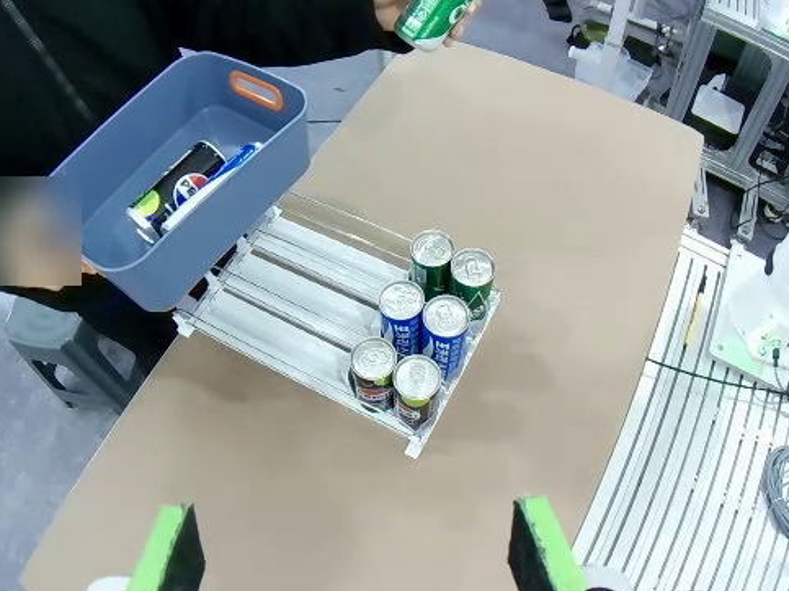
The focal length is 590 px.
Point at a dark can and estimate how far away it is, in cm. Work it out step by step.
Location: (417, 374)
Opposite edges: (396, 392), (438, 392)
Apparent size = 438 - 396 = 42 px
Physical size ≈ 4.5 cm
Distance from the camera = focal length * physical size / apparent size = 590 * 4.5 / 42 = 63.2 cm
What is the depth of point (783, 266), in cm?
72.1
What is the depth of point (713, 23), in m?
1.355
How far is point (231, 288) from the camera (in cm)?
83.5
